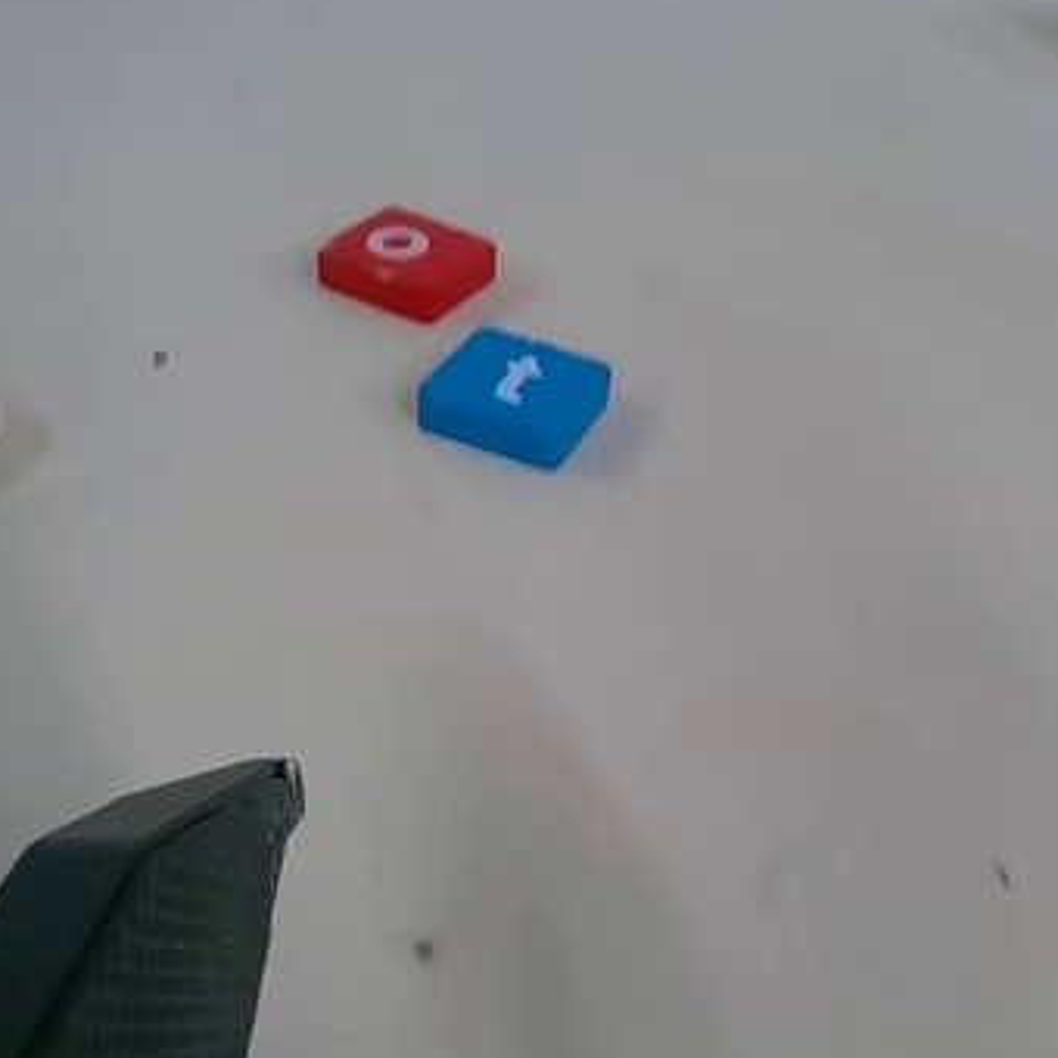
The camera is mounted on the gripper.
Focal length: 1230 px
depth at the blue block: 9.8 inches
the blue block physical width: 1.3 inches
